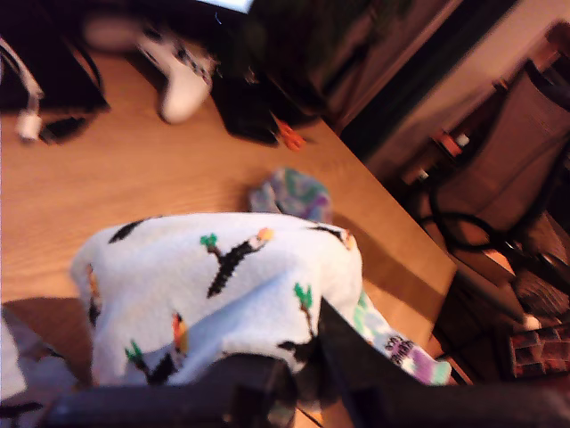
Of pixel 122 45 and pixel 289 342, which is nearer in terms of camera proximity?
pixel 289 342

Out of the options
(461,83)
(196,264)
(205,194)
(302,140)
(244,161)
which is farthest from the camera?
(461,83)

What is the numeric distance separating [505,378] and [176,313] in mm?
1499

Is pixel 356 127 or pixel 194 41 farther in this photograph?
pixel 356 127

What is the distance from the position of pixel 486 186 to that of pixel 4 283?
1378 millimetres

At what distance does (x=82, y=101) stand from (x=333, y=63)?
40.5cm

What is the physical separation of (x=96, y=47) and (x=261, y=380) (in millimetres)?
517

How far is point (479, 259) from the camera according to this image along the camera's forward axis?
1.335 m

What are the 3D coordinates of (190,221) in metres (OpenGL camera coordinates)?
(-0.033, -0.001, -0.130)

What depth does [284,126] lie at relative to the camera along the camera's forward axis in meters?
0.653

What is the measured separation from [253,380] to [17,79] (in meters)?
0.404

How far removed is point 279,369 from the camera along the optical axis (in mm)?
87

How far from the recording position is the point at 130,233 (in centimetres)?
13.4

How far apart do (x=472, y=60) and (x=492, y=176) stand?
0.689 meters

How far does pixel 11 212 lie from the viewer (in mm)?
301

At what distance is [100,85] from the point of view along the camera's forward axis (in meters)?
0.440

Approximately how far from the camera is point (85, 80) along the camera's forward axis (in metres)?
0.429

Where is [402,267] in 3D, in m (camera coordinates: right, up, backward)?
(0.170, -0.075, -0.616)

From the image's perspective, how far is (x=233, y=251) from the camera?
4.51 inches

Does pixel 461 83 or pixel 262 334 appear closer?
pixel 262 334

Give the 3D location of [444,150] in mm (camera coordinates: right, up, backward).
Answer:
(675, 301, -1776)

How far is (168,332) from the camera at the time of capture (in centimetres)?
10.9

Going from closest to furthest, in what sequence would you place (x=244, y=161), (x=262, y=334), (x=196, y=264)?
1. (x=262, y=334)
2. (x=196, y=264)
3. (x=244, y=161)
